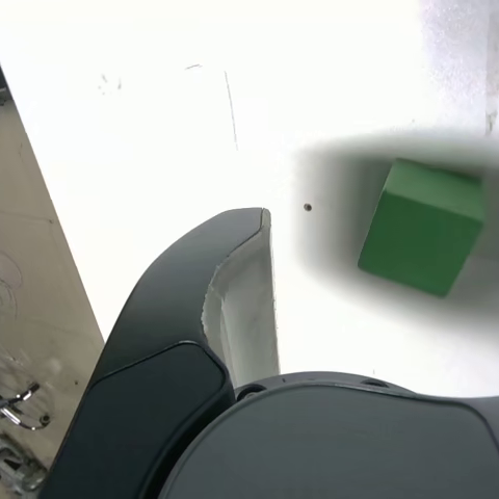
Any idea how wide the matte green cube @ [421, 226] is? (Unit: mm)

approx. 40 mm

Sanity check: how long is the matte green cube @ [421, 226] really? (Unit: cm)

approx. 5.7 cm

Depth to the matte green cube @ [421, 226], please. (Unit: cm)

approx. 16.1 cm

